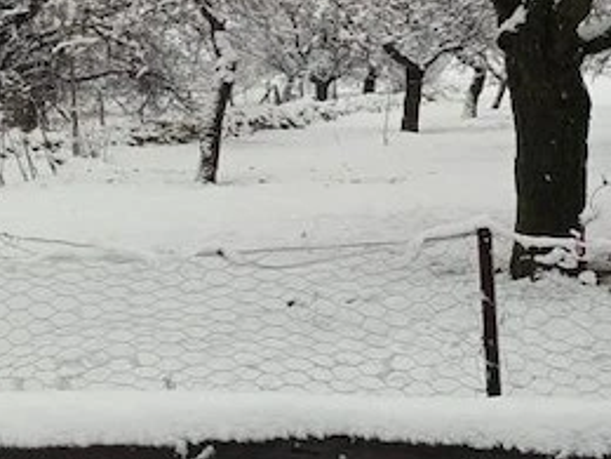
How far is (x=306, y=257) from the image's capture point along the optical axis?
38.6ft

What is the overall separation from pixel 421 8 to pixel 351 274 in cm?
1641

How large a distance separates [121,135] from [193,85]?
1094cm

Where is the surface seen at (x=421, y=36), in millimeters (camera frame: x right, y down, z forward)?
(3595, -6014, 33683)

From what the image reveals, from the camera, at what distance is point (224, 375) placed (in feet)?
24.5

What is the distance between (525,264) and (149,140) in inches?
857

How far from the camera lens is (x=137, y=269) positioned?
1092 cm

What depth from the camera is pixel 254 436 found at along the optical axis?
156 inches

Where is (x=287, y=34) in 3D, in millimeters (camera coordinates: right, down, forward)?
(-567, -6286, 35330)

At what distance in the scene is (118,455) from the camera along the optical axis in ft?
13.4

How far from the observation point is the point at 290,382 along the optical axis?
7187 millimetres

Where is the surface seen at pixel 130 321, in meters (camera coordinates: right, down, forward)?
(-1.34, 0.70, 9.11)

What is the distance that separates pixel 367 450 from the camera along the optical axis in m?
3.86

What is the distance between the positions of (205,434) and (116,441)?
317 mm

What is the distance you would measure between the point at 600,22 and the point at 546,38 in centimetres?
64

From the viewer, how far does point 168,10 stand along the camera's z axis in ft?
39.7

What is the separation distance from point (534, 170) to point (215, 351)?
11.7 feet

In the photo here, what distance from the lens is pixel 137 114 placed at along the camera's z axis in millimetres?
35652
